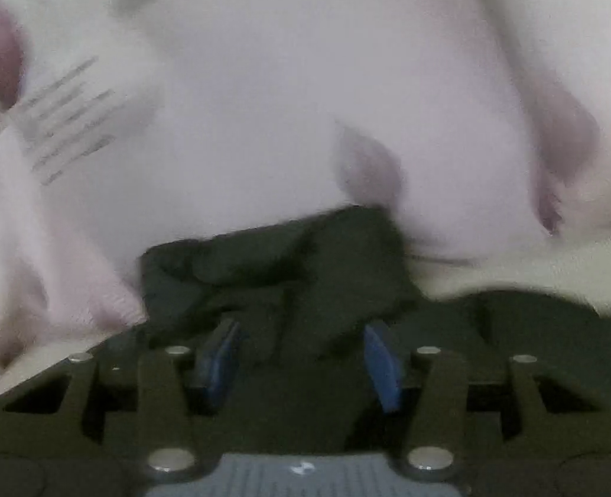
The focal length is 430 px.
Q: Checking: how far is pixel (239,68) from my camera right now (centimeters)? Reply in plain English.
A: Maybe 32.0 cm.
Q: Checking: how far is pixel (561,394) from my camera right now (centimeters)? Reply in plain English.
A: Maybe 7.5 cm.
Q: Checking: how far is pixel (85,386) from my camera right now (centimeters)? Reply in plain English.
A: Maybe 7.5 cm.
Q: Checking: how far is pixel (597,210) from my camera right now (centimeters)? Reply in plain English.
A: Maybe 29.7 cm.
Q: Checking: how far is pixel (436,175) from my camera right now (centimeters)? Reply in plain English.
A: Maybe 33.6 cm.
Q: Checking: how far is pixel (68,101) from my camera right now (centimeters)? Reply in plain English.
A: Maybe 32.8 cm.
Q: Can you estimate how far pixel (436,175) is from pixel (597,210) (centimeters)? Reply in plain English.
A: Roughly 13.9 cm.
